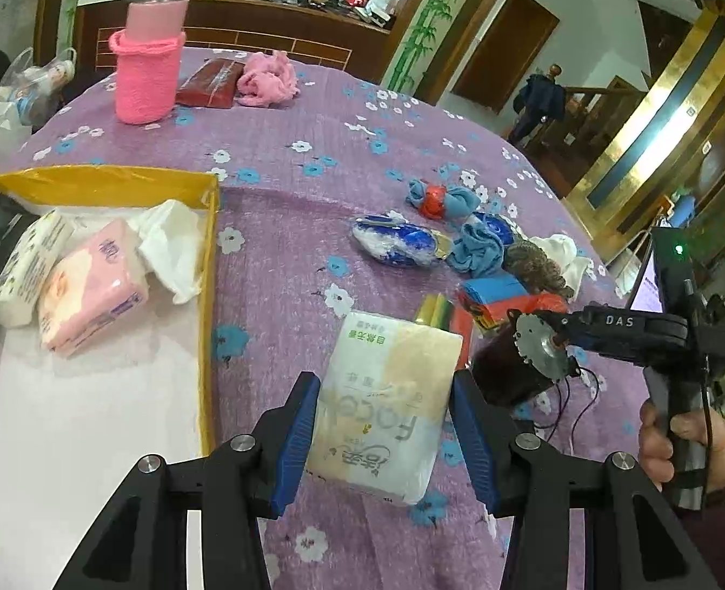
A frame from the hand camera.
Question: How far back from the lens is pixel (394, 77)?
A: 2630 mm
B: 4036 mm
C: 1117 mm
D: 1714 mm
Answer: C

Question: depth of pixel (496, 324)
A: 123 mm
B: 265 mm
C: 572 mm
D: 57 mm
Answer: B

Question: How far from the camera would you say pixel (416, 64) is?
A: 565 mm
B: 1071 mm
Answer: B

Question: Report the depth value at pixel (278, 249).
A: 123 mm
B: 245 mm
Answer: B

